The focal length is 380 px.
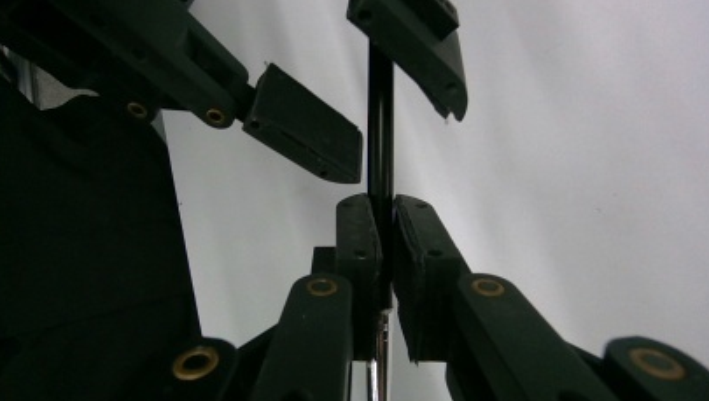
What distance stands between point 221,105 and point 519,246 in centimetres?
13.4

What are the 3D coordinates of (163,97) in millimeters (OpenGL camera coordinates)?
(-55, 30, -108)

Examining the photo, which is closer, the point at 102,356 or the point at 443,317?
the point at 443,317

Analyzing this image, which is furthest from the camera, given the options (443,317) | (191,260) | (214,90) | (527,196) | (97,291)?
(97,291)

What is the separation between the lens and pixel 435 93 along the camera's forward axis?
0.314 ft

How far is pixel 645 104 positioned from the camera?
0.545ft

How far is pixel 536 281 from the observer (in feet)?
0.537

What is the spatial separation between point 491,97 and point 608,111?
5.0 centimetres

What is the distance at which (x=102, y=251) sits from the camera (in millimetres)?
226

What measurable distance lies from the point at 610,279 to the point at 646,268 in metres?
0.014

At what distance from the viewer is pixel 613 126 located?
0.549ft

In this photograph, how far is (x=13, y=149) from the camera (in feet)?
0.749

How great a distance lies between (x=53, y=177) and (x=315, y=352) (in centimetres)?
25.7

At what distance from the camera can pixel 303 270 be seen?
185mm

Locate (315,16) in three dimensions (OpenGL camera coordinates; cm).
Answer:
(-2.1, 10.0, -20.7)

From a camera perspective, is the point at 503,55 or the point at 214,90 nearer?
the point at 214,90

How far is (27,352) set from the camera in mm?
203
